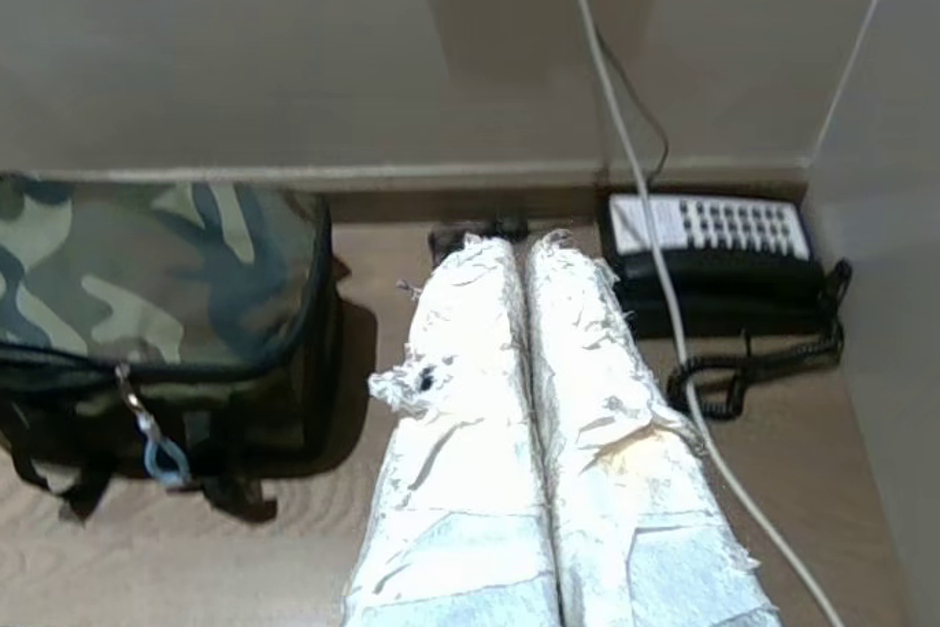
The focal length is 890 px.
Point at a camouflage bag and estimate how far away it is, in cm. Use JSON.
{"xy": [126, 325], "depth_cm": 70.3}
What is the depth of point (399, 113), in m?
0.872
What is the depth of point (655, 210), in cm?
91.7
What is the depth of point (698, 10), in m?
0.780
